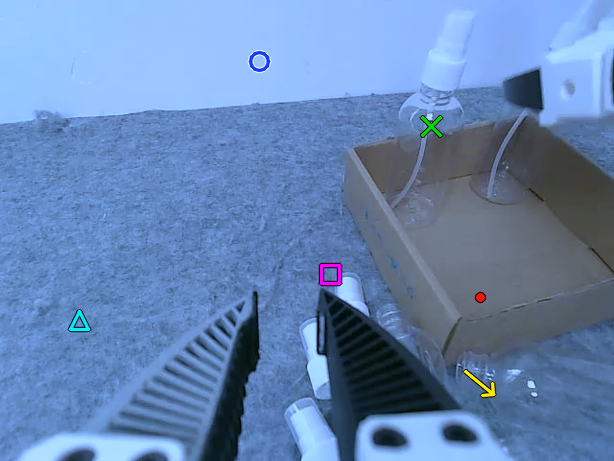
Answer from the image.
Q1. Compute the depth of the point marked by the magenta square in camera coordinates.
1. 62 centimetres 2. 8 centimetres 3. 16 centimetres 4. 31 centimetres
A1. 4

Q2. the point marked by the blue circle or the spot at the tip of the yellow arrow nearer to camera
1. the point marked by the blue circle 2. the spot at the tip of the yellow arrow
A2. 2

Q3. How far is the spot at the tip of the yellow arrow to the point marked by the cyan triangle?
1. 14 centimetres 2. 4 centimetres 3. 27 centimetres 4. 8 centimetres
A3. 3

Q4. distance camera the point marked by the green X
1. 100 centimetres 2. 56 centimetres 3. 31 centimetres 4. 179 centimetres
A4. 3

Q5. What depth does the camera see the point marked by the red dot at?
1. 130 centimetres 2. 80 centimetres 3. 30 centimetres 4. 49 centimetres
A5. 3

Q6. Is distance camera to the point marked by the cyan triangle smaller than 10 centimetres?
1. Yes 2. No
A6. 2

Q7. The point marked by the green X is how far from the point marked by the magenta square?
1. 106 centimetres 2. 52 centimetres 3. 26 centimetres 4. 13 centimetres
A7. 4

